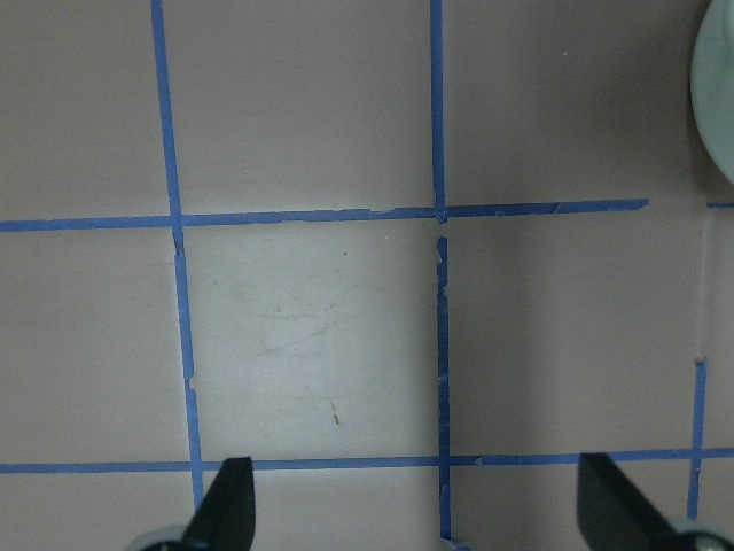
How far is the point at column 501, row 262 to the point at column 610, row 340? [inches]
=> 5.0 inches
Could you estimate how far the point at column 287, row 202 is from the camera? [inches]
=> 18.8 inches
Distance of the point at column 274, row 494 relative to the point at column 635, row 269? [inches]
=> 15.8 inches
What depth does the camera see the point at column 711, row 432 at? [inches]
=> 19.8 inches
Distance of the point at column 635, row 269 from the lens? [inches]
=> 18.9 inches
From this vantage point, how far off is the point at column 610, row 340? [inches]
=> 19.3 inches
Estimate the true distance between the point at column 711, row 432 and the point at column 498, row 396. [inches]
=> 8.1 inches
